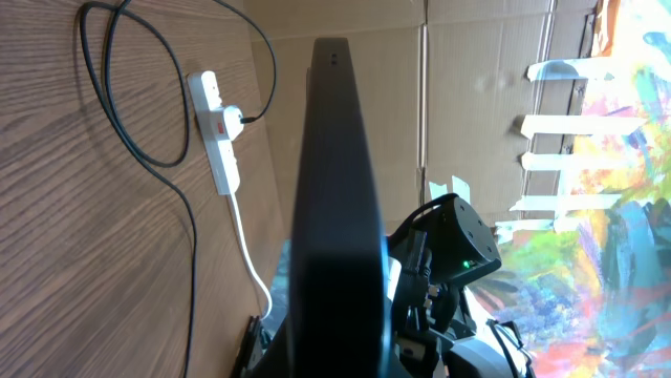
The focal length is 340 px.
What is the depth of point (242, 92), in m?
0.770
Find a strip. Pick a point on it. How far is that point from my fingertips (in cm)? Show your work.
Where the fingertips would meet: pixel (332, 310), depth ≈ 9.5 cm
Strip: pixel (581, 125), depth ≈ 94.7 cm
Ahead = object depth − fingertip depth = 94.7 − 9.5 = 85.2 cm
Right of the fingertips ≈ 68.8 cm
Down from the fingertips ≈ -21.4 cm
Total distance = √(ahead² + right² + down²) = √(85.2² + 68.8² + (-21.4)²) = 111.6 cm
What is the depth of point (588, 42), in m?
0.859
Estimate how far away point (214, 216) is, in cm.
57.5
